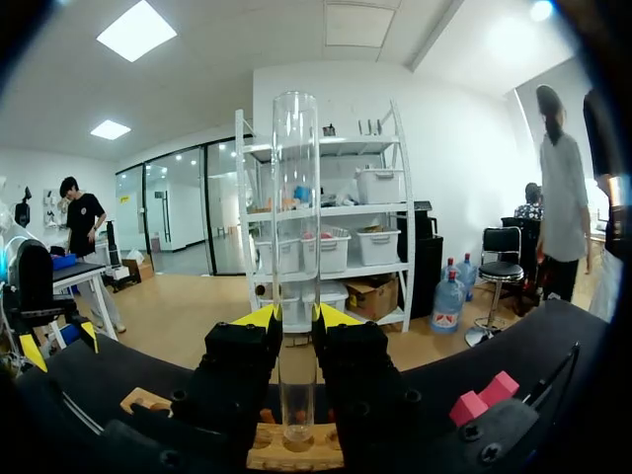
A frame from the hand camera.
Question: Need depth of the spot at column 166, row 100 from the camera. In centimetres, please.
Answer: About 189.1 cm.

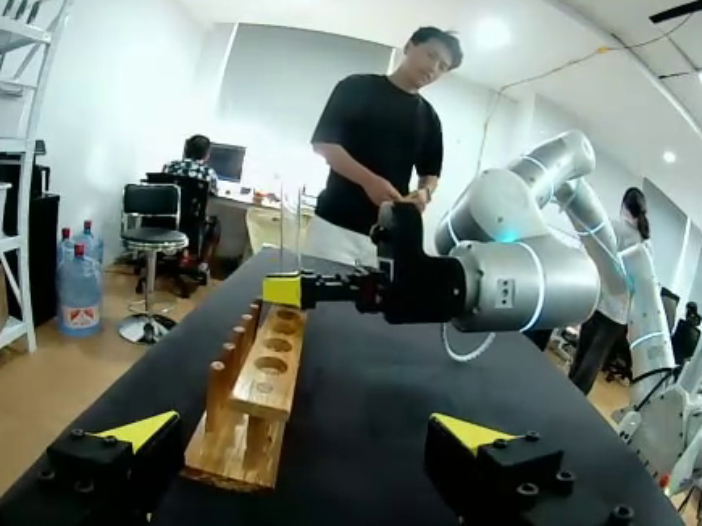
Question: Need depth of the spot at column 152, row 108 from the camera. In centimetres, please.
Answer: About 225.8 cm.

